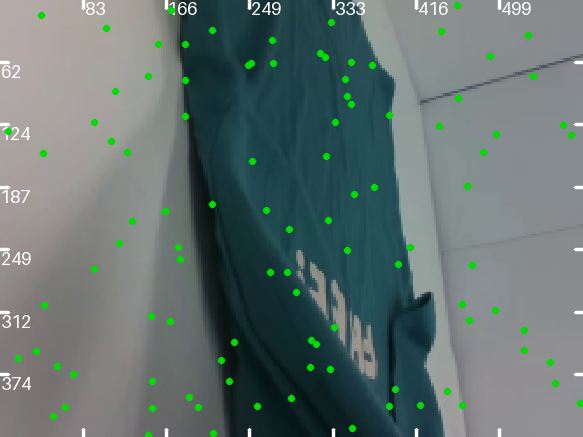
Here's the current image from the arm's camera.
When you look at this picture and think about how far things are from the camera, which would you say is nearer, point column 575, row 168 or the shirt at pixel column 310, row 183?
The nearer one is the shirt at pixel column 310, row 183.
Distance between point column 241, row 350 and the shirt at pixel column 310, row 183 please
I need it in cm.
The distance is about 19.0 cm.
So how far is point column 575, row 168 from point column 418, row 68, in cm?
Just about 37.8 cm.
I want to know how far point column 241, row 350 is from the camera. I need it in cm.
26.6 cm or so.
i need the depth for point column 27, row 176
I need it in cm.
Roughly 17.6 cm from the viewpoint.
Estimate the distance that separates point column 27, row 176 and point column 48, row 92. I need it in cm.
The distance is about 3.4 cm.
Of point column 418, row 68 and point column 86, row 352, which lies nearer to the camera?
Point column 86, row 352 sits closer.
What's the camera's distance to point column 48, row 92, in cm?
Somewhere near 19.2 cm.
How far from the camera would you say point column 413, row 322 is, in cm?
About 60.5 cm.
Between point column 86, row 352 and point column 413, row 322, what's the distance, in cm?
That's roughly 47.2 cm.
